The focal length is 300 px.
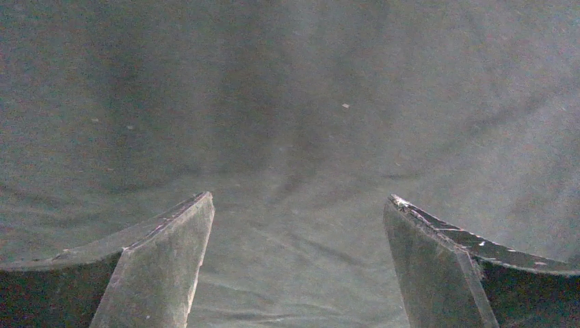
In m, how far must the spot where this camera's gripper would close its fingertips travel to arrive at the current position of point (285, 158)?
0.044

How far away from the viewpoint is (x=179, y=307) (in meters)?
0.110

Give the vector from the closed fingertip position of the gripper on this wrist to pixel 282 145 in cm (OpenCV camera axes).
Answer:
(-0.7, -3.1, 3.3)

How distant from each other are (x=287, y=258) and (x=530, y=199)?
21.3cm

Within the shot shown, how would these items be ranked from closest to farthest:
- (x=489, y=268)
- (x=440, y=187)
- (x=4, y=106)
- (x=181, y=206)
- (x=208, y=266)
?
1. (x=489, y=268)
2. (x=181, y=206)
3. (x=4, y=106)
4. (x=208, y=266)
5. (x=440, y=187)

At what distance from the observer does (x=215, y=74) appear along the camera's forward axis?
0.159 m

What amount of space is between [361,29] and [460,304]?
0.478ft

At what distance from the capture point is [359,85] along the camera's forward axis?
0.589 ft

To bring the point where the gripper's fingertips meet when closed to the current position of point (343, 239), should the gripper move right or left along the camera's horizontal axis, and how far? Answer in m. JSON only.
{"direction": "right", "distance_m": 0.036}

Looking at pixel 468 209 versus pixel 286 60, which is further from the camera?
pixel 468 209

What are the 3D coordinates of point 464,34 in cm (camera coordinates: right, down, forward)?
(10.6, -8.1, 18.3)

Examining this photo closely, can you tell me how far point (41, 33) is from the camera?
136 mm

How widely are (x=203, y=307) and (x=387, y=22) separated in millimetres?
227

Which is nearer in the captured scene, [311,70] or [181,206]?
[181,206]

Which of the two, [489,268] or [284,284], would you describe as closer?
[489,268]

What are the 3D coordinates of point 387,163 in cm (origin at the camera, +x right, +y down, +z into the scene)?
(6.4, 0.0, 20.4)

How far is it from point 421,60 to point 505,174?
0.411ft

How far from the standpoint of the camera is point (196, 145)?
0.171 metres

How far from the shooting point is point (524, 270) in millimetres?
57

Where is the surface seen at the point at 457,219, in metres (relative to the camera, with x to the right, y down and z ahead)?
(0.132, 0.045, 0.239)

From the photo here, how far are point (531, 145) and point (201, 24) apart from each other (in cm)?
25.2

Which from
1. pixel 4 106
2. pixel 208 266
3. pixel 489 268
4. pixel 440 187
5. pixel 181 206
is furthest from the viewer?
pixel 440 187

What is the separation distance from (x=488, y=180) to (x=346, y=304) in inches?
6.01

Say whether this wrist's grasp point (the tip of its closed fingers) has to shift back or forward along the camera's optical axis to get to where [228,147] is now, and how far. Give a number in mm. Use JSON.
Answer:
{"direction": "forward", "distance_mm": 26}

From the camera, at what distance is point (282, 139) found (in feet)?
0.593

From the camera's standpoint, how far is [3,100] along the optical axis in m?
0.142

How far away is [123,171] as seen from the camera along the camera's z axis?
167mm
